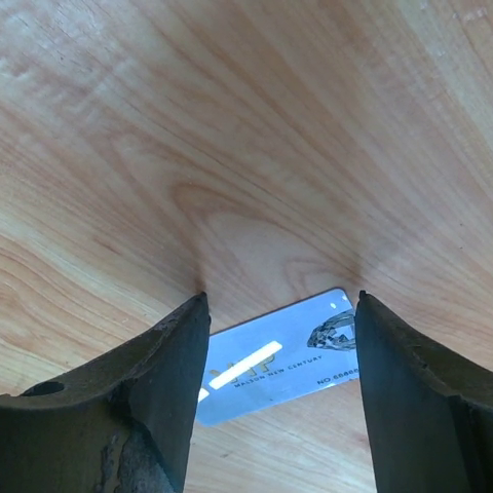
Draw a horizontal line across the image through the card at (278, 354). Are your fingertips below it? No.
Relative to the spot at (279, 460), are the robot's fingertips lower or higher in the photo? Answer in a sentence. In the photo, the robot's fingertips appear higher than the spot at (279, 460).
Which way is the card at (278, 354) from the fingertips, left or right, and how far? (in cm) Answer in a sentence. Seen from the wrist camera, the card at (278, 354) is offset from the fingertips by 0.1 centimeters to the left.
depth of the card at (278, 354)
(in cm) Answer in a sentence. The z-distance from the camera to the card at (278, 354) is 16.8 centimeters.
